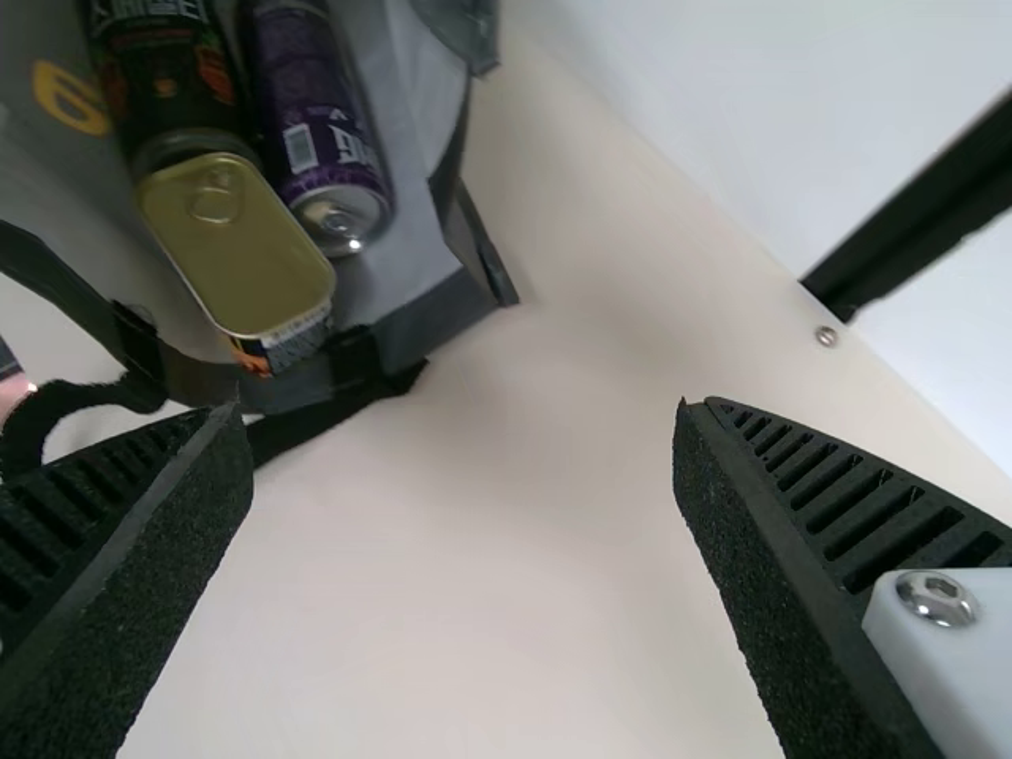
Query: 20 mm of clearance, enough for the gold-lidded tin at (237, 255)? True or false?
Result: False
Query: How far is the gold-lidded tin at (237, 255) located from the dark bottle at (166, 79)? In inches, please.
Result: They're about 3.8 in apart.
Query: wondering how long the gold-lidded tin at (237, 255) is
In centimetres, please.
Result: 10.3 cm, roughly.
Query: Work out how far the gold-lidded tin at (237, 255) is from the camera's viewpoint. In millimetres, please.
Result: Somewhere near 277 mm.
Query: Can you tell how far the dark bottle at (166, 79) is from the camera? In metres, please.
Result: 0.290 m, roughly.
